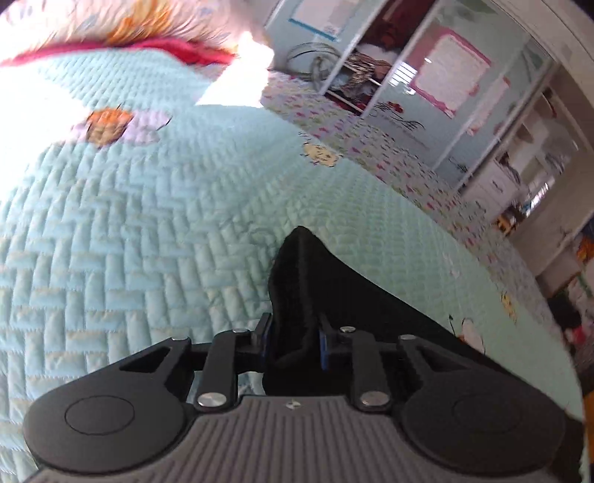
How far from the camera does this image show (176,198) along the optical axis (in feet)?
0.810

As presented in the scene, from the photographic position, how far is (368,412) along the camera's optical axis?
0.059 m

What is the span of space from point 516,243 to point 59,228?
3462 millimetres

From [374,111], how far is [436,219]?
5.089 feet

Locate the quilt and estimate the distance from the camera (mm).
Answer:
(130, 230), 196 mm

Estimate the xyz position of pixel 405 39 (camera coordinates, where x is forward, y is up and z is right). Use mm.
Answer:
(1500, 1614, 874)

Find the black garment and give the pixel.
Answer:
(315, 282)

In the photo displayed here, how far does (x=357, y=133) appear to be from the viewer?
0.878m

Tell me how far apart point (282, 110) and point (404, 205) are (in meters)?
0.390

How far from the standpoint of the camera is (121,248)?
0.182 m

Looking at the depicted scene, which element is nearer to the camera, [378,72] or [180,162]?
[180,162]

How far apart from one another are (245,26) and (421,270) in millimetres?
1027

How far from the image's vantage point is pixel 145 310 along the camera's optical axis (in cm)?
16.3

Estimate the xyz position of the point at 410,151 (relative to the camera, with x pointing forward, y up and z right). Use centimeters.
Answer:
(187.9, 77.0, 91.1)

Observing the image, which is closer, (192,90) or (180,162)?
(180,162)

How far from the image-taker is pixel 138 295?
16.6 cm

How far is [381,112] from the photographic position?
1.805 m

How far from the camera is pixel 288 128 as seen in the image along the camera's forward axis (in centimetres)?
53.7

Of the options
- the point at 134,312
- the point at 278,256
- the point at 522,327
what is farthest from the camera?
the point at 522,327
